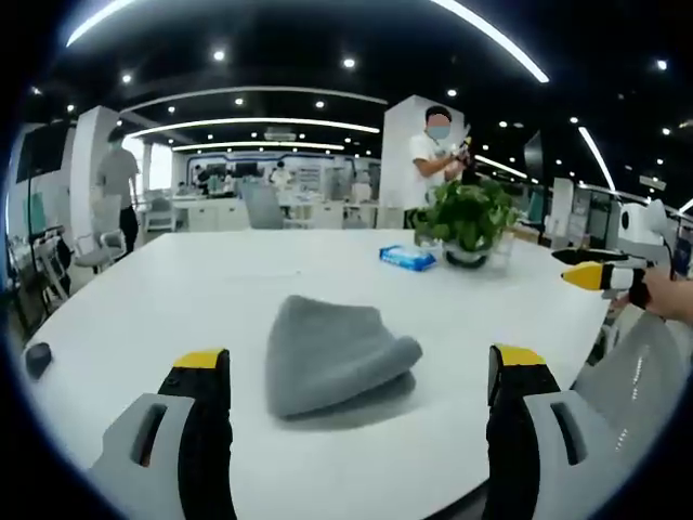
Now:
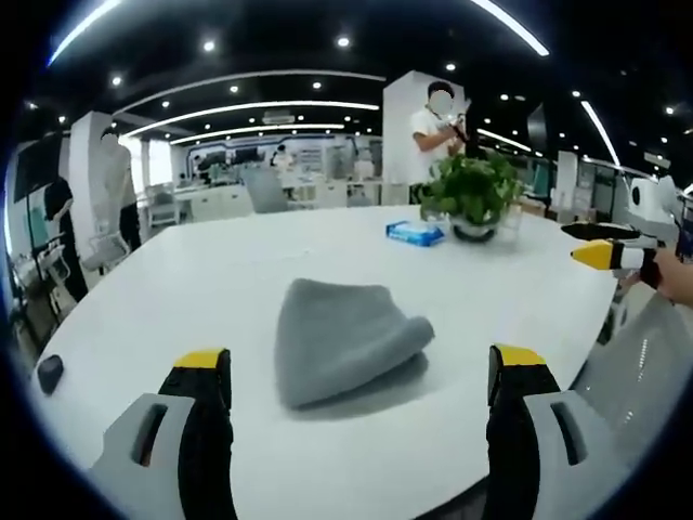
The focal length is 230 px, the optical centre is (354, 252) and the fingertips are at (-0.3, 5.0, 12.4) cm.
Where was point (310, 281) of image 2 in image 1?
[304, 298]
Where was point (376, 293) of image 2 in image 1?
[367, 313]
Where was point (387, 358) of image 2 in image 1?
[374, 375]
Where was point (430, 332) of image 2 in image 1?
[418, 352]
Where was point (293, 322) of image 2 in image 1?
[286, 335]
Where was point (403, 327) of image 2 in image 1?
[391, 347]
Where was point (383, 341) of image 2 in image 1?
[371, 359]
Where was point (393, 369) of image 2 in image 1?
[379, 387]
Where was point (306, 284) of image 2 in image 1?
[300, 300]
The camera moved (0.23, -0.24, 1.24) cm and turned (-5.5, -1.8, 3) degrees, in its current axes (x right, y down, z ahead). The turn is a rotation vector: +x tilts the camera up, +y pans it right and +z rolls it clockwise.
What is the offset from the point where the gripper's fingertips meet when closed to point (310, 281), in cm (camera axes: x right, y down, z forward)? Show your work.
Same point in image 1: (304, 298)
Lens distortion: small
With the camera's turn undone = (304, 298) rotated by (5.5, 1.8, -3) degrees = (314, 278)
Disparity in x = 314 - 310 = 4 px, too small to triangulate
Estimated depth ≈ 32.2 cm
Right of the camera ≈ -6.4 cm
Down from the camera ≈ 4.1 cm
Offset = (right, down, depth) - fingertips = (-6.4, 4.1, 32.2) - (-0.3, 5.0, 12.4) = (-6.1, -0.9, 19.8) cm
Between the fingers? no
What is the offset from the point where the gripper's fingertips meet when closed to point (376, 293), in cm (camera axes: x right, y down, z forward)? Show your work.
Same point in image 1: (367, 313)
Lens distortion: small
With the camera's turn undone = (367, 313) rotated by (5.5, 1.8, -3) degrees = (376, 289)
Disparity in y = 289 - 293 = -4 px, too small to triangulate
Estimated depth ≈ 34.4 cm
Right of the camera = (x - centre x) · depth / focal length = (376 - 354) · 34.4 / 230 = 3.3 cm
Down from the camera = (y - centre y) · depth / focal length = (293 - 252) · 34.4 / 230 = 6.1 cm
Offset = (right, down, depth) - fingertips = (3.3, 6.1, 34.4) - (-0.3, 5.0, 12.4) = (3.6, 1.1, 22.0) cm
Between the fingers? no
